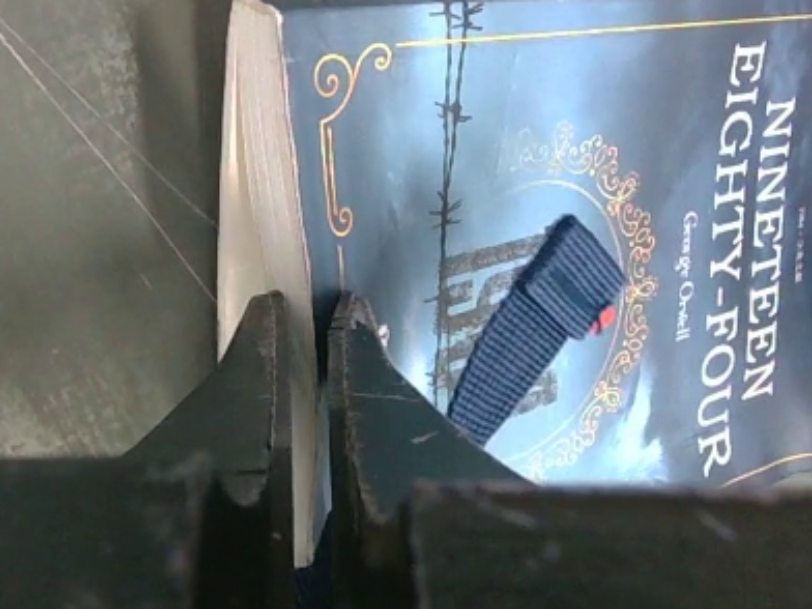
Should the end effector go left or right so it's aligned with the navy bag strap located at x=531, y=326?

right

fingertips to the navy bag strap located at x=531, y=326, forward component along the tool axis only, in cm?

approx. 1.6 cm

